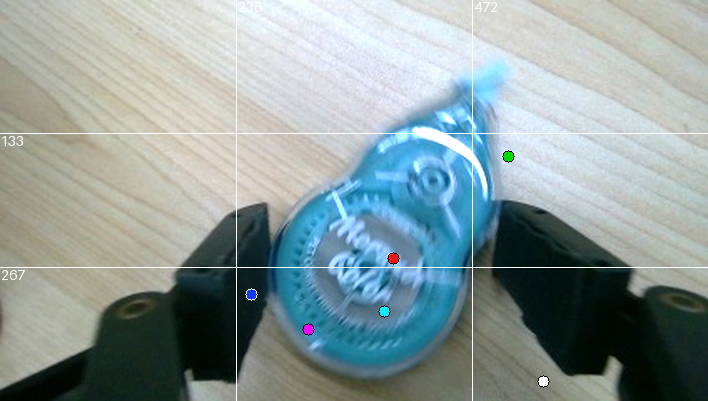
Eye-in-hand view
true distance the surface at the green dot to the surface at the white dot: 65 mm
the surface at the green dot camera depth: 110 mm
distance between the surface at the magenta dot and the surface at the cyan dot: 21 mm
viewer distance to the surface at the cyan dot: 87 mm
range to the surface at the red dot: 81 mm
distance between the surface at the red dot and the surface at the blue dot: 31 mm
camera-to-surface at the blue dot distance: 74 mm
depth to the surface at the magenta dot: 92 mm
